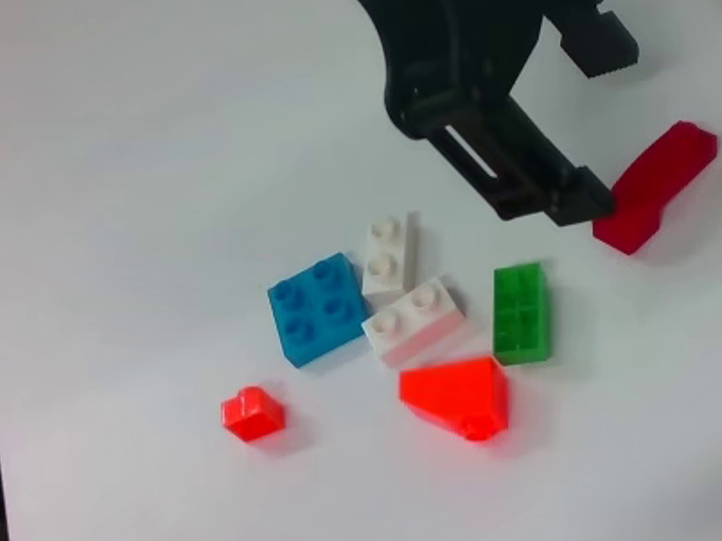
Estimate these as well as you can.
What's the minimum gripper opening that fits around the block? [centimeters] Reply in plain English.
Answer:
The breadth of the block is about 1.8cm.
In the real world, how long is the block? [centimeters] Reply in plain English.
Answer:
In real life, the block is about 4.9cm long.
